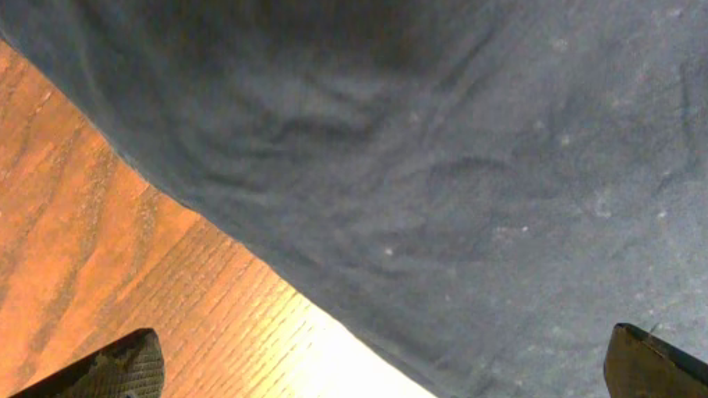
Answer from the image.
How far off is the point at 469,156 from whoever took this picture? Close to 18.0 cm.
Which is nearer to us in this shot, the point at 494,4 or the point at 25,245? The closer one is the point at 494,4.
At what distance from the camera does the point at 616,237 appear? About 18.5 cm from the camera.
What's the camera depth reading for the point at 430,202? The depth is 18.5 cm.
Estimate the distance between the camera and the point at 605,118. 17.3 cm.
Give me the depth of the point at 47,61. Maybe 17.9 cm.
